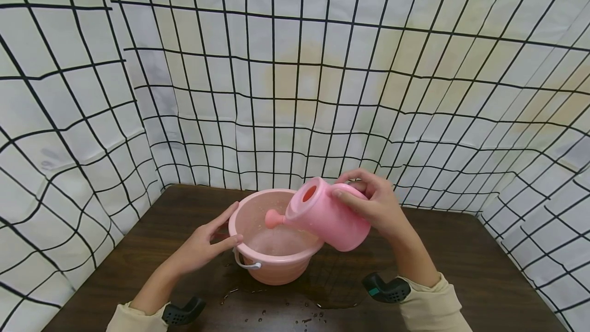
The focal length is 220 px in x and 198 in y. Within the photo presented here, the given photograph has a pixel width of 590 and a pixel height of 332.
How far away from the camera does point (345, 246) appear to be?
36.9 centimetres

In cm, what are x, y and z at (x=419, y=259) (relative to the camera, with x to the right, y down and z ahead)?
(15.4, 14.0, 30.3)

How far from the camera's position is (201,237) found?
37.6 centimetres

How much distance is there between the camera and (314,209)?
1.116 feet

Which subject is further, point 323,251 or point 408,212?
point 408,212

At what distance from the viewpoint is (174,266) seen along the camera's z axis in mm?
343

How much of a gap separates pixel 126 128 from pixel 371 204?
0.505 m

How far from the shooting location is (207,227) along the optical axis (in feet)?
1.287

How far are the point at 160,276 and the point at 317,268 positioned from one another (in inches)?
12.82

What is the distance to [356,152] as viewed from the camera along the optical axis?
2.047 ft

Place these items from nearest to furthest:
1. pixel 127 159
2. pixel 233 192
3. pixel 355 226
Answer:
1. pixel 355 226
2. pixel 127 159
3. pixel 233 192

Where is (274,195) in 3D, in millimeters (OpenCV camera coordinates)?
(-72, 76, 516)

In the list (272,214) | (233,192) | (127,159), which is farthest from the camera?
(233,192)

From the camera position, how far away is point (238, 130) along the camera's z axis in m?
0.587

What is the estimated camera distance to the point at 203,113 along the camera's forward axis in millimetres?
566

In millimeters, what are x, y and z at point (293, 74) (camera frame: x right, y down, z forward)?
(-26, -222, 491)

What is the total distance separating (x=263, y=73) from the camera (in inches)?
18.94

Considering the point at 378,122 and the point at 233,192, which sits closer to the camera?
the point at 378,122

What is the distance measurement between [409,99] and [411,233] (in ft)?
1.125

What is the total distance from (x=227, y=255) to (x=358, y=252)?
314 millimetres

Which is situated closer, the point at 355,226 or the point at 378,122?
the point at 355,226

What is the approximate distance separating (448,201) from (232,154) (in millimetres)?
679

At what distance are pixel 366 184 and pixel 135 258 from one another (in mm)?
522
